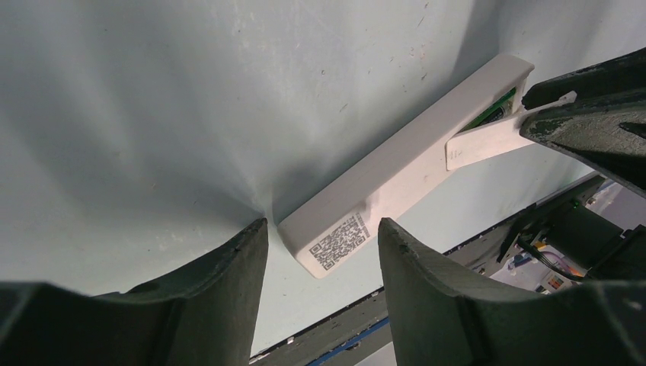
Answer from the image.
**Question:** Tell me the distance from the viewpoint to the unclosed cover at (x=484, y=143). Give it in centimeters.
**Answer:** 16 cm

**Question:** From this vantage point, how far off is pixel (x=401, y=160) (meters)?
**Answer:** 0.15 m

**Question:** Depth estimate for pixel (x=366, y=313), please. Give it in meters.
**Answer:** 0.28 m

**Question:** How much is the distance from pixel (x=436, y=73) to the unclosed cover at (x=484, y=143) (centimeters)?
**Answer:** 4 cm

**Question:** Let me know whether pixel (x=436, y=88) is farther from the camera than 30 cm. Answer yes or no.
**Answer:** no

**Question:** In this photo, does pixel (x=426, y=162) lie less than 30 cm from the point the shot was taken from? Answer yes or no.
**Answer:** yes

